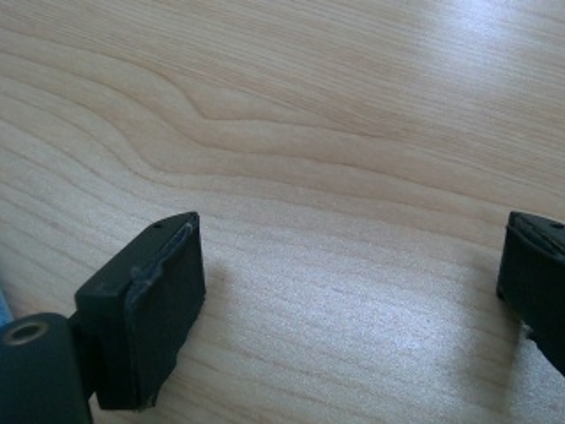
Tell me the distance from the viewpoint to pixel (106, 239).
11.8 centimetres
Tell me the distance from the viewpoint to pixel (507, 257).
8.2 centimetres
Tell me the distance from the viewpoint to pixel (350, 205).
11.6 centimetres
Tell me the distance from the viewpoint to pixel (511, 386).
8.9 centimetres
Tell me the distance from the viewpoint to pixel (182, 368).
9.9 centimetres
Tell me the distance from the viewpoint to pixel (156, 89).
14.6 centimetres
